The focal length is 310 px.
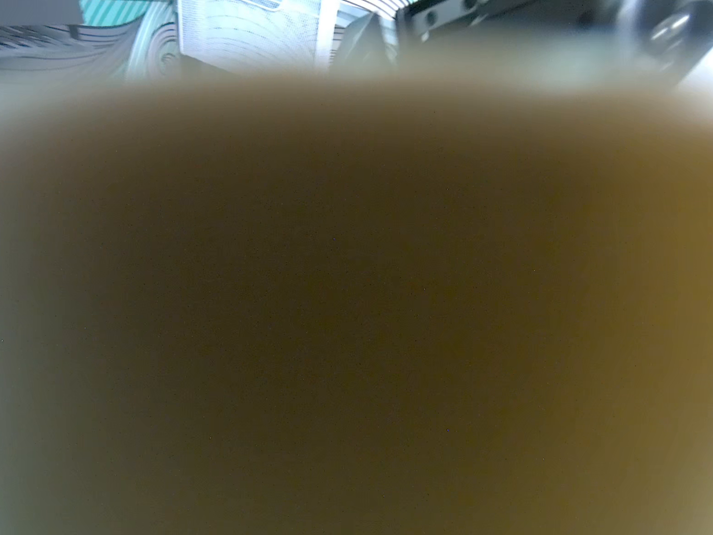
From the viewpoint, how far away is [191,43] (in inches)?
22.50

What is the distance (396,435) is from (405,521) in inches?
0.41

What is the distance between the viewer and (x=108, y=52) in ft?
1.616

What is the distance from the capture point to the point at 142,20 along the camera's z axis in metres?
0.530

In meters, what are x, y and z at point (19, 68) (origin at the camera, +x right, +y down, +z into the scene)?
(-0.337, -0.186, 0.303)

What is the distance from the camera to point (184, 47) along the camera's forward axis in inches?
22.69

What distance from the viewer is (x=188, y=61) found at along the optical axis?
0.620 metres

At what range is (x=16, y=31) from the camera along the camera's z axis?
0.929 ft

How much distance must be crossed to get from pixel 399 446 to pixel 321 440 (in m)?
0.010

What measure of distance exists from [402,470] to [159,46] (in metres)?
0.773

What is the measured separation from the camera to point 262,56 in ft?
1.835

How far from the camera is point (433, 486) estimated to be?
1.57 inches

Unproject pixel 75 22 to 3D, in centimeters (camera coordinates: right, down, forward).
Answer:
(-29.8, -24.3, 32.4)

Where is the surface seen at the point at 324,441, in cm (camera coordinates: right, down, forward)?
(-0.4, 2.1, 4.0)

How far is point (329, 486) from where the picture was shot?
1.55 inches
